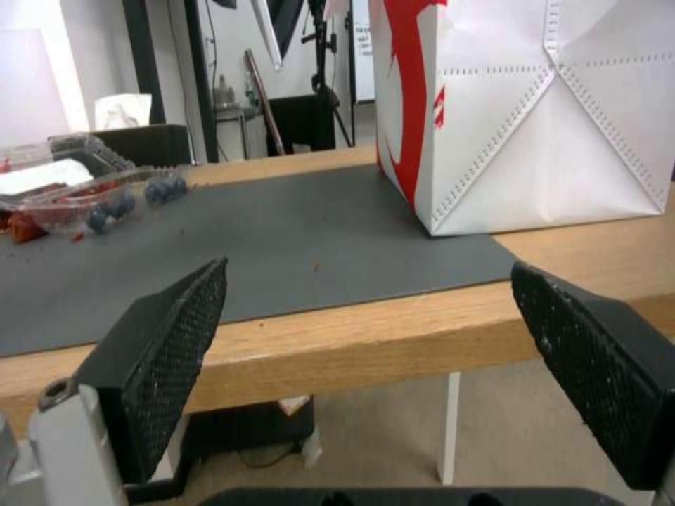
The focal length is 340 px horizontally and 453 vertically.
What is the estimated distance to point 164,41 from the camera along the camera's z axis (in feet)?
3.410

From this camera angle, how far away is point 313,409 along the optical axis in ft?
3.920

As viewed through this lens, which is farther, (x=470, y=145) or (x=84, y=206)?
(x=84, y=206)

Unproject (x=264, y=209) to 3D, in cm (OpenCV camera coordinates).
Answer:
(-8.9, -3.8, 40.7)

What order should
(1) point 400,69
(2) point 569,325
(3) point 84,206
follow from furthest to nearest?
(3) point 84,206 > (1) point 400,69 > (2) point 569,325

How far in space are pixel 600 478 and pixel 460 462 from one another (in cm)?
39.1

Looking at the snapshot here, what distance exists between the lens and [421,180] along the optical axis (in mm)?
287

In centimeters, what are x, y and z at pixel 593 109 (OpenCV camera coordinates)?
(19.5, -8.2, 25.8)

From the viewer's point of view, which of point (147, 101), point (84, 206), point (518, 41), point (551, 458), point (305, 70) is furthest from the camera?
point (305, 70)

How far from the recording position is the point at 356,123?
2.665 m

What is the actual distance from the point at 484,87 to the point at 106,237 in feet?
1.293

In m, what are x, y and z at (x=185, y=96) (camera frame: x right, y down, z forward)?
(-0.547, -0.417, 1.215)

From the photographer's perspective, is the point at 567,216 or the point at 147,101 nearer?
the point at 567,216

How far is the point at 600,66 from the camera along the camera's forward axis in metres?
0.252

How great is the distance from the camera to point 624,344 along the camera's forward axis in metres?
0.075

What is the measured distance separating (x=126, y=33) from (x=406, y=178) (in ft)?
3.115

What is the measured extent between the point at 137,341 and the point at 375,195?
1.142ft

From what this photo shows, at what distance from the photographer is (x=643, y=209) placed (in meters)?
0.271

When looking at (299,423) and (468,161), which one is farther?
(299,423)

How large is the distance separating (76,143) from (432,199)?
0.566 metres

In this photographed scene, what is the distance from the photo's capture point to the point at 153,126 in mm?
666

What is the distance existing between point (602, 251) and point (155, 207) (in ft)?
1.636

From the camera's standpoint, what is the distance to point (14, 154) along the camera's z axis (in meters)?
0.459
